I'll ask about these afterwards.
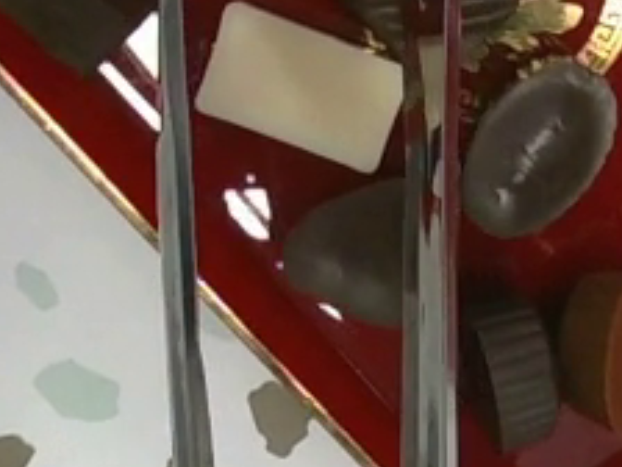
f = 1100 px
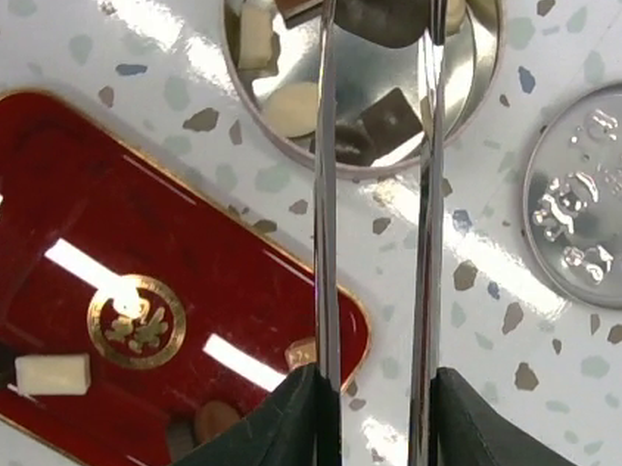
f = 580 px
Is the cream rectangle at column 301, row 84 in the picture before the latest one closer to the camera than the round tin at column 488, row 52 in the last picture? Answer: yes
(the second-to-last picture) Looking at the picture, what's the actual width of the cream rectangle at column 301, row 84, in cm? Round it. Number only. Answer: 2
